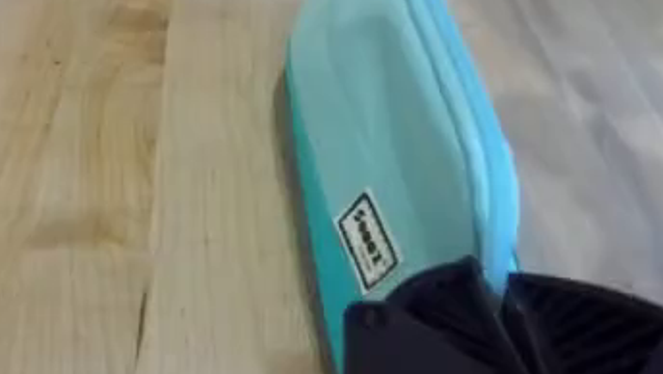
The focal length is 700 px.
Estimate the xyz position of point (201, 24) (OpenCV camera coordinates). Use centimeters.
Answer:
(-7.1, -8.9, 38.9)

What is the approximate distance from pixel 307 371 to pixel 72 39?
215 mm

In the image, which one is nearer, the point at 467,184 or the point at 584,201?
the point at 467,184

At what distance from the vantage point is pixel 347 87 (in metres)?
0.257

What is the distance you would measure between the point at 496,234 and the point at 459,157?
0.026 meters

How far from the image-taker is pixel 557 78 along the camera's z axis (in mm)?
420

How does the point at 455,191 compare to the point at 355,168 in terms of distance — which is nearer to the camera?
the point at 455,191

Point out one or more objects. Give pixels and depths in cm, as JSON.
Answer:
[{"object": "bag", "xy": [396, 132], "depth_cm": 23.0}]

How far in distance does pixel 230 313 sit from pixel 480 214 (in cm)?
10.9

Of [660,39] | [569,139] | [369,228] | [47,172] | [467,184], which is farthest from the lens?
[660,39]

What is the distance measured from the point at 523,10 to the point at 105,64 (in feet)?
0.892

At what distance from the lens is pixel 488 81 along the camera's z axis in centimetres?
40.3

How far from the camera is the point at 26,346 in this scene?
0.239 meters

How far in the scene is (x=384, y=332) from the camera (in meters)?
0.137

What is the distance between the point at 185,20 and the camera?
38.9 centimetres

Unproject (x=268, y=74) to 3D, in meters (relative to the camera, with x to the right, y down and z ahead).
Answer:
(-0.033, -0.059, 0.370)

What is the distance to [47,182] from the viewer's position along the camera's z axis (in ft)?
0.955

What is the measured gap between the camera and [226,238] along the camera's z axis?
0.288 m
